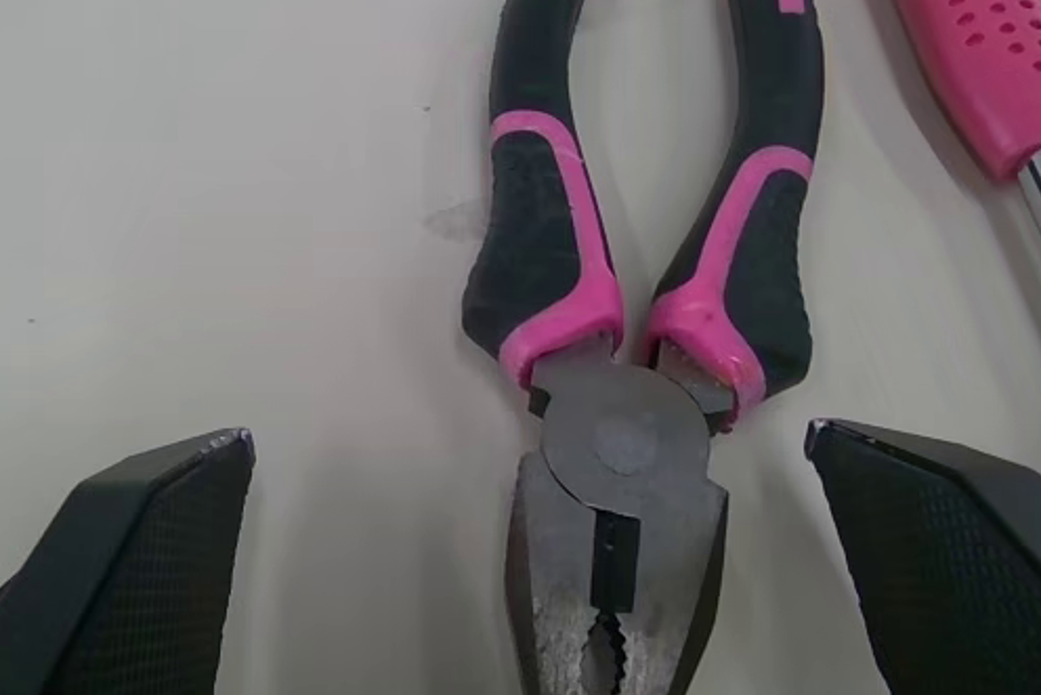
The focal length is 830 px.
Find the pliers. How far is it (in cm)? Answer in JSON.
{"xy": [618, 536], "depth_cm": 9.6}
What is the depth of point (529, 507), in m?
0.099
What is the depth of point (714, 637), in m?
0.103
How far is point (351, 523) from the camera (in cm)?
11.1
